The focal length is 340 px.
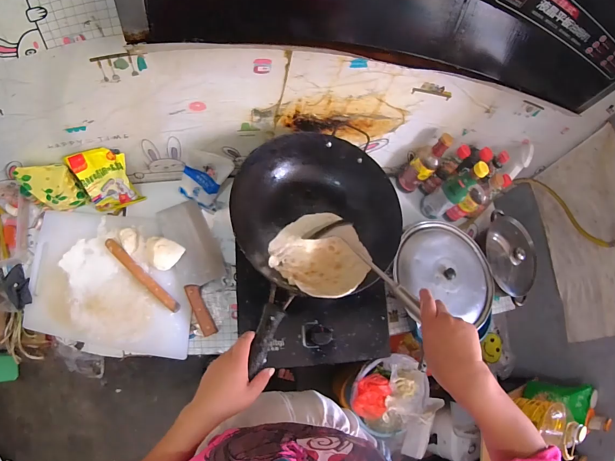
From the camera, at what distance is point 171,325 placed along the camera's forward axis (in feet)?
2.15

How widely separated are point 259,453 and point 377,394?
0.77 m

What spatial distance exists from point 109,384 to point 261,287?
1.01 metres

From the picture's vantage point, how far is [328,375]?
1.31m

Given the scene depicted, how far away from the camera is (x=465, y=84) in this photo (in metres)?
0.58

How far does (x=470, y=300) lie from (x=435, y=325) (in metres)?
0.42

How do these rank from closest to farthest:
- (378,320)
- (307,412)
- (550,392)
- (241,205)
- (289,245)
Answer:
1. (307,412)
2. (241,205)
3. (289,245)
4. (378,320)
5. (550,392)

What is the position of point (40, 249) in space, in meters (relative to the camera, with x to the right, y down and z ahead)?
(-0.668, 0.040, 0.644)

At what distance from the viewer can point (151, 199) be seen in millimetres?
751

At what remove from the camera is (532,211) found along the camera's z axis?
1.00 m

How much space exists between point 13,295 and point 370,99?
92.9 centimetres

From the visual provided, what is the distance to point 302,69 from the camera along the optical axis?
1.687ft

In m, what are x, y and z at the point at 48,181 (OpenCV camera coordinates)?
(-0.568, -0.120, 0.571)

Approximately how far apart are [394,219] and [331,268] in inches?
6.03

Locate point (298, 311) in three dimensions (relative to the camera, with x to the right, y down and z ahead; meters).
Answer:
(-0.017, 0.171, 0.691)

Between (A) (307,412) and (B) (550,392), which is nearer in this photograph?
(A) (307,412)

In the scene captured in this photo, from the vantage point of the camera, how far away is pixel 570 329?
2.760ft

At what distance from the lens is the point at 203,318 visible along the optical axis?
2.175 feet

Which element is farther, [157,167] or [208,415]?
[157,167]

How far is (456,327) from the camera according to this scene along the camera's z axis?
1.193 feet

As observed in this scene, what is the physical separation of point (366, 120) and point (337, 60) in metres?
0.19

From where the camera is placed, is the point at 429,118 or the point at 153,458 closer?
the point at 153,458

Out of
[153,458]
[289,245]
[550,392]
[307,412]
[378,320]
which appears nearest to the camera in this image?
[153,458]
